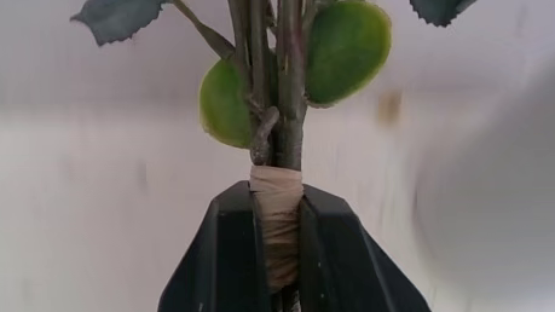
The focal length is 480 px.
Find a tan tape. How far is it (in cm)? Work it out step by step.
Pixel: (278, 224)
Edges: (276, 167), (276, 292)
Size in pixels = 292 − 167 = 125 px
True size ≈ 2.4 cm
Distance = focal length × true size ÷ size in pixels = 480 × 2.4 ÷ 125 = 9.2 cm
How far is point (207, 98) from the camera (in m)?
0.117
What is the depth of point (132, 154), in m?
0.207
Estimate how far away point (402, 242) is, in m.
0.212
